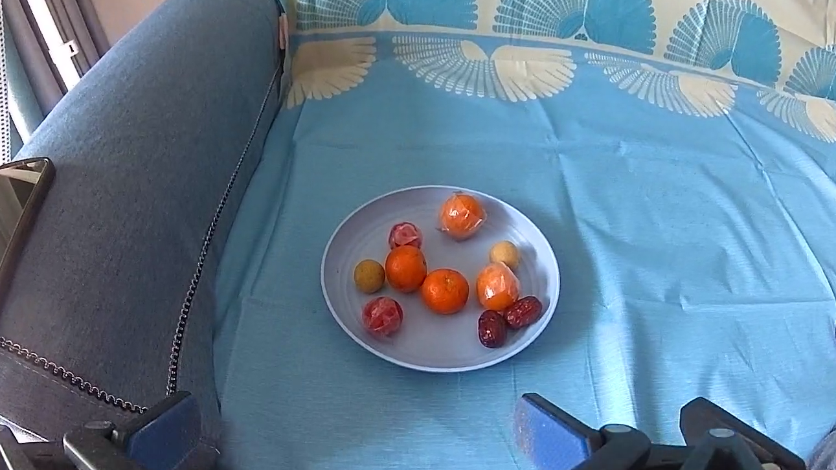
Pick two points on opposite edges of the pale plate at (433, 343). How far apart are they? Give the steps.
Real size ~ 19.7 cm
Endpoints: (321, 279), (559, 279)
Size in the image = 559 - 321 = 238 px
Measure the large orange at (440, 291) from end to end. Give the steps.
Real size ~ 3.8 cm
Endpoints: (421, 291), (468, 291)
Size in the image = 468 - 421 = 47 px
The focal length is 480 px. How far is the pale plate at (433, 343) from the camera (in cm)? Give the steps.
Distance from the camera = focal length * real size / size in the image = 480 * 19.7 / 238 = 39.7 cm
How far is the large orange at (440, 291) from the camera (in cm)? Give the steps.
Distance from the camera = focal length * real size / size in the image = 480 * 3.8 / 47 = 38.8 cm
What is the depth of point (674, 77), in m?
0.599
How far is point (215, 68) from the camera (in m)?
0.460
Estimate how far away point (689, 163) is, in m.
0.484
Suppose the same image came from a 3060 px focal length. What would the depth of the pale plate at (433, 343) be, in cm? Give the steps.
Distance from the camera = focal length * real size / size in the image = 3060 * 19.7 / 238 = 253.3 cm
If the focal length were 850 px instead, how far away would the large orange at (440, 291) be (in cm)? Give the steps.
Distance from the camera = focal length * real size / size in the image = 850 * 3.8 / 47 = 68.7 cm
